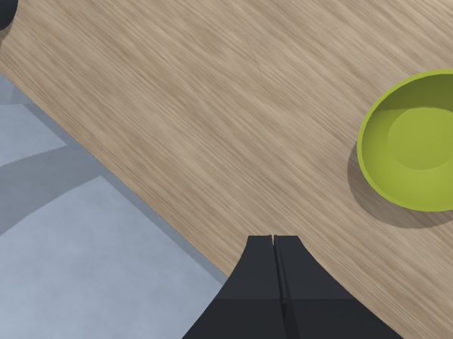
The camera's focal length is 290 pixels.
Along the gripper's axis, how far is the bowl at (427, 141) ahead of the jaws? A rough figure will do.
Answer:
Around 12 cm forward.
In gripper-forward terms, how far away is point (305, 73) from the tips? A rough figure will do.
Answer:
16 cm in the pointing direction.
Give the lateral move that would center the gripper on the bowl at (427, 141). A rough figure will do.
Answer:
12 cm to the right or so.
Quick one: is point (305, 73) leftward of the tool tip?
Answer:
No
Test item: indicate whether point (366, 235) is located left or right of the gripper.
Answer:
Hmm, right.
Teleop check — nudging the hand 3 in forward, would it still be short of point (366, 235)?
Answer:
Yes
